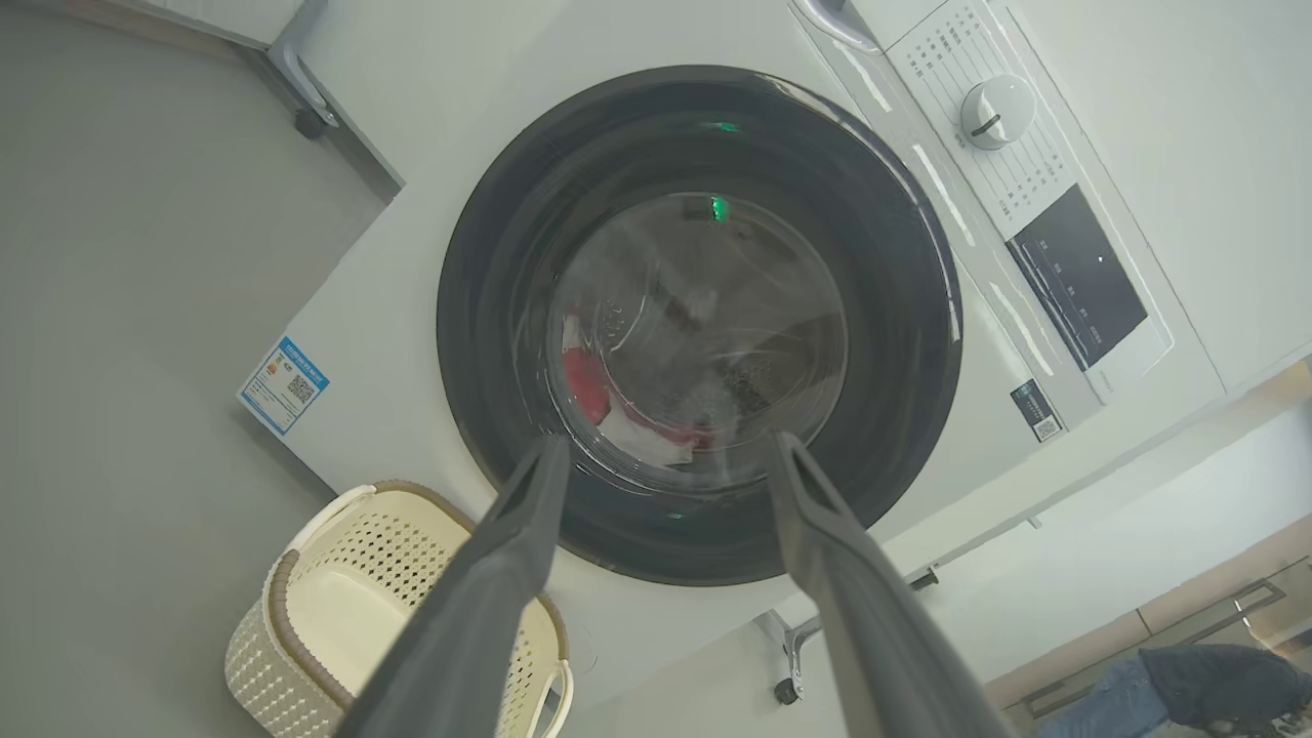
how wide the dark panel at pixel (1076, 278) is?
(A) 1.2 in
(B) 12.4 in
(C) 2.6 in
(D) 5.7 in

(C)

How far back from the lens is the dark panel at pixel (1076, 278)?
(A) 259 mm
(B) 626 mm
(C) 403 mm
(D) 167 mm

(C)

